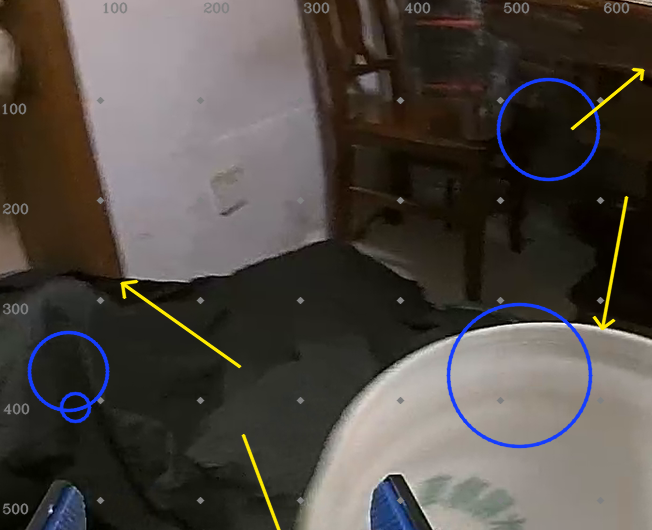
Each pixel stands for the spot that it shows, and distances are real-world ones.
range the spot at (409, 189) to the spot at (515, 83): 48.2 cm.
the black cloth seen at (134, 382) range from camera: 79.6 cm.
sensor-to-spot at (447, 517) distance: 34.5 cm.
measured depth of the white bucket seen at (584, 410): 30.3 cm.
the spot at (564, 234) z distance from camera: 151.8 cm.
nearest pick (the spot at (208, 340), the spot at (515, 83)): The spot at (208, 340).
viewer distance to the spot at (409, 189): 177.7 cm.
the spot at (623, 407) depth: 29.0 cm.
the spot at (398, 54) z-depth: 153.9 cm.
